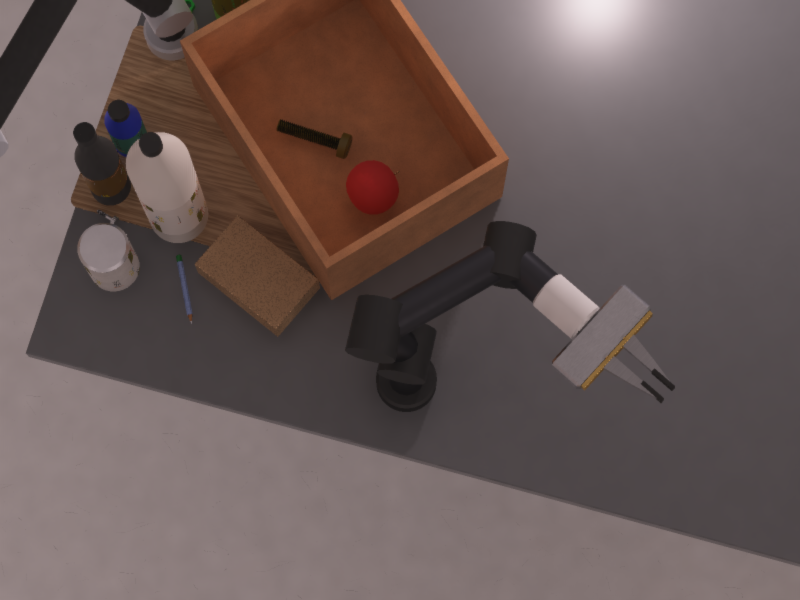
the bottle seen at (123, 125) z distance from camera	2.53 meters.
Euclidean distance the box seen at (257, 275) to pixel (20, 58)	0.46 meters.
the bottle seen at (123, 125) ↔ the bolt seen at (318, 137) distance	0.29 meters.
